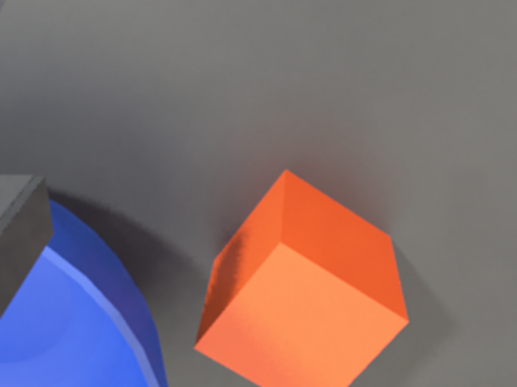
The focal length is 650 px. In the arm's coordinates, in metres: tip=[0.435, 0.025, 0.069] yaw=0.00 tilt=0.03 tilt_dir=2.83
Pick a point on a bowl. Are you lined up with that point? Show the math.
Bowl: at (43, 338)
Going straight down, the gripper lands at: (298, 87)
Error right in the image ~ -0.099 m
Error up in the image ~ -0.104 m
Image right, in the arm's axes = (cos(yaw), sin(yaw)) = (cos(0.00), sin(0.00)) = (1.000, 0.000)
Image up, in the arm's axes = (-sin(yaw), cos(yaw)) = (0.000, 1.000)
Move = error right * image right + error up * image up = -0.099 * (1.000, 0.000) + (-0.104) * (0.000, 1.000) = (-0.099, -0.104) m
Goal = tip + move = (0.435, 0.025) + (-0.099, -0.104) = (0.336, -0.079) m
Length of the move = sqrt((-0.099)**2 + (-0.104)**2) = 0.144 m
Lined up (within 0.02 m)? 0.144 >= 0.02, so no
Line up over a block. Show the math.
Block: at (302, 297)
Going straight down, the gripper lands at: (298, 87)
Error right in the image ~ 0.002 m
Error up in the image ~ -0.050 m
Image right, in the arm's axes = (cos(yaw), sin(yaw)) = (cos(0.00), sin(0.00)) = (1.000, 0.000)
Image up, in the arm's axes = (-sin(yaw), cos(yaw)) = (0.000, 1.000)
Move = error right * image right + error up * image up = 0.002 * (1.000, 0.000) + (-0.050) * (0.000, 1.000) = (0.002, -0.050) m
Goal = tip + move = (0.435, 0.025) + (0.002, -0.050) = (0.437, -0.025) m
Length of the move = sqrt(0.002**2 + (-0.050)**2) = 0.050 m
Lined up before the move (within 0.02 m)? 0.050 >= 0.02, so no
